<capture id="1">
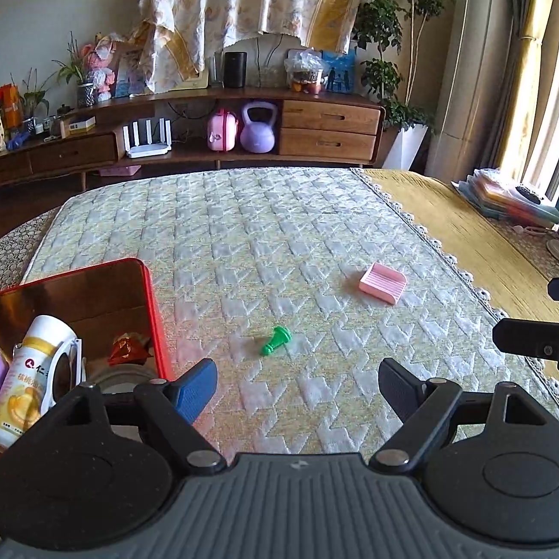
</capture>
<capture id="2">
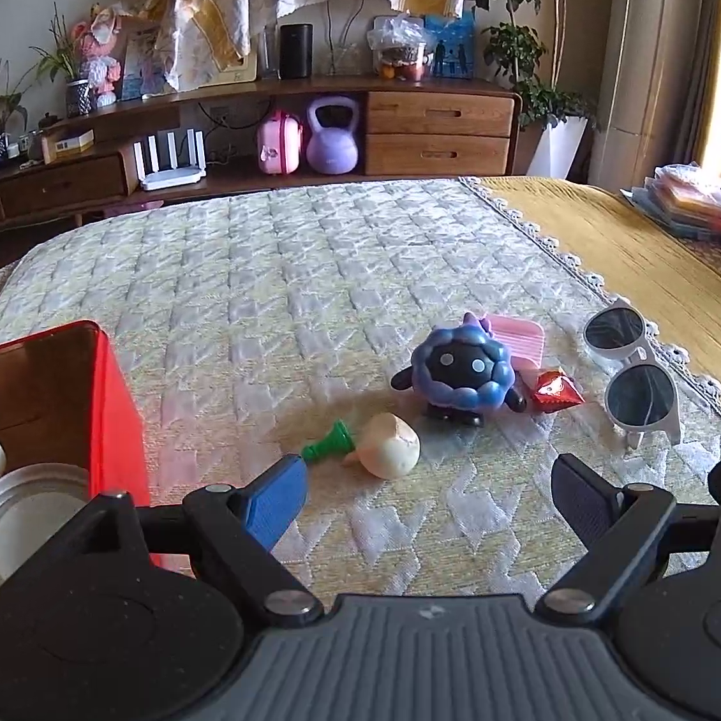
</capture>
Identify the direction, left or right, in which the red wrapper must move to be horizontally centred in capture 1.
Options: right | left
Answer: right
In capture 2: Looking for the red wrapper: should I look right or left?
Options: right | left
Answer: right
